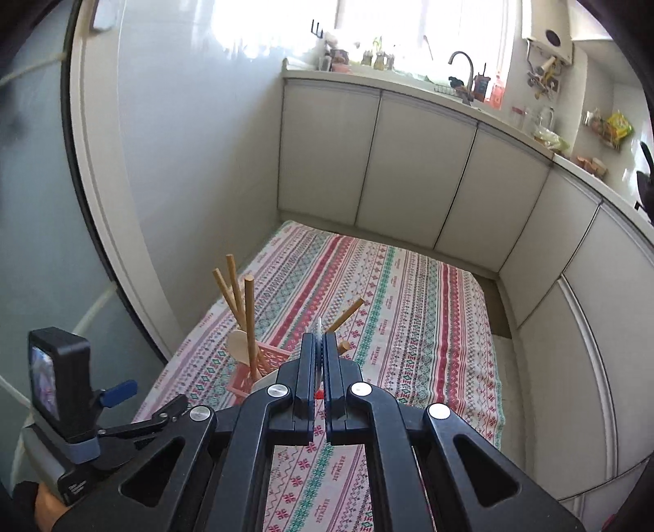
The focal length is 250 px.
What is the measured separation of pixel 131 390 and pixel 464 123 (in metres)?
1.194

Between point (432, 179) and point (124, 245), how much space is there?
3.469ft

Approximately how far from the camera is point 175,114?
0.422 meters

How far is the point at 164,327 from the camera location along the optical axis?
45.7 centimetres

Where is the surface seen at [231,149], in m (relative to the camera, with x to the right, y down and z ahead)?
(-0.285, -0.411, 0.705)

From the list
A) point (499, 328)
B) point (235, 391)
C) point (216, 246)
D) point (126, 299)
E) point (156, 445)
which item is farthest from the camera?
point (499, 328)

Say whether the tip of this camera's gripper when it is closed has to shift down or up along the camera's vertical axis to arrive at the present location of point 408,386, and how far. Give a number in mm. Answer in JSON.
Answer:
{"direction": "down", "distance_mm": 156}

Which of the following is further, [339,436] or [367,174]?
[367,174]

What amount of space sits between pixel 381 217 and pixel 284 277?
2.370 feet

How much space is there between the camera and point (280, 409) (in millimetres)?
76

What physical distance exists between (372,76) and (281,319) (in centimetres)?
146.0

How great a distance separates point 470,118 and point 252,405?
43.17 inches

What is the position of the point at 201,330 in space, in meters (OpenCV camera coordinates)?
(-0.218, 0.100, 0.418)

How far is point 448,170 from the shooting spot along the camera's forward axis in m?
0.873

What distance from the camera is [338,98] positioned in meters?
0.819

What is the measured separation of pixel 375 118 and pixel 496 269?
945 millimetres

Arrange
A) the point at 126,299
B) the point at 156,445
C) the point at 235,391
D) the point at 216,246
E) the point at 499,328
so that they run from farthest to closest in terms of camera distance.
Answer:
the point at 499,328
the point at 216,246
the point at 126,299
the point at 235,391
the point at 156,445

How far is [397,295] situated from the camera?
1.811 ft

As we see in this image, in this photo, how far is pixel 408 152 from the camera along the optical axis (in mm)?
881

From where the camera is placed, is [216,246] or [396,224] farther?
[396,224]

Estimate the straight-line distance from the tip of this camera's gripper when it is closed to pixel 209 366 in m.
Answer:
0.325

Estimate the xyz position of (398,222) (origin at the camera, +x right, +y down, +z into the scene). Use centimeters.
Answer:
(36.5, -24.9, 110.3)

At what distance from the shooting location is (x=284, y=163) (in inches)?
42.39

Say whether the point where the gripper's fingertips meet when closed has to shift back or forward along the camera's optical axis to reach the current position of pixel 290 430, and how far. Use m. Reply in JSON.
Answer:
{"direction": "back", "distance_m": 0.060}

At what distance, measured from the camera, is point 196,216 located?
25.77 inches

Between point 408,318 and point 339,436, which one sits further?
point 408,318

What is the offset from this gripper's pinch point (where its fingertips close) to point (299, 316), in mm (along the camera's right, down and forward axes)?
(-41, 40, 354)
